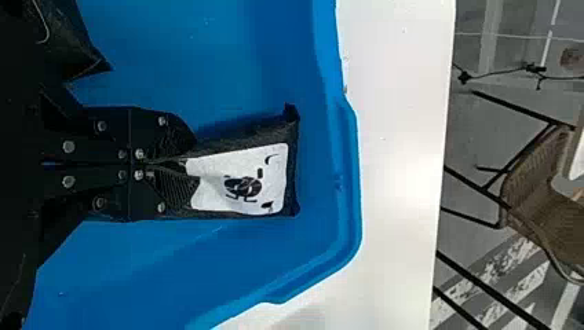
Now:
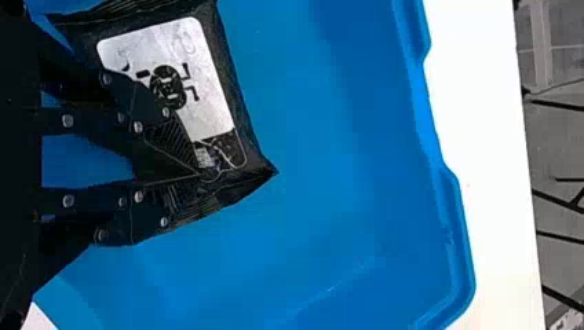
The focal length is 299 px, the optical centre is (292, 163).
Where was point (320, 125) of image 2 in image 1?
[209, 29]
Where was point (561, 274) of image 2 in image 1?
[462, 248]
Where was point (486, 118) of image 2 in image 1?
[414, 72]
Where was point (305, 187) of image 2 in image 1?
[183, 106]
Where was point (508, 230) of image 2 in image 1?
[417, 196]
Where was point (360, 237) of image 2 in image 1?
hidden
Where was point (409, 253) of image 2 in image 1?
[303, 202]
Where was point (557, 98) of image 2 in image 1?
[494, 93]
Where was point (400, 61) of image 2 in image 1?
out of view
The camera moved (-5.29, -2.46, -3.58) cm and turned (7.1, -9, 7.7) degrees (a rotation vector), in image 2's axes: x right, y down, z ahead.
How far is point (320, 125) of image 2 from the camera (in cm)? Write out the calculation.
In image 1: (209, 29)
Lens distortion: small
With the camera's turn undone = (209, 29) rotated by (-7.1, 9, -7.7) degrees = (247, 83)
Disparity in x = 247 - 320 = -73 px
Pixels from centre = 247 - 292 = -45 px
Depth = (focal length * move right - pixels from centre * move ahead) / disparity = (299 * (-5.29) - (-45) * (-3.58)) / (-73) = (-1581.71 - 161.1) / (-73) = -1742.81 / (-73) = 23.9 cm
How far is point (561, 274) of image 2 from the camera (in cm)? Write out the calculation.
In image 1: (462, 248)
Lens distortion: small
With the camera's turn undone = (462, 248) rotated by (-7.1, 9, -7.7) degrees = (555, 271)
Disparity in x = 555 - 561 = -6 px, too small to triangulate
Depth by eye ~ 195.3 cm
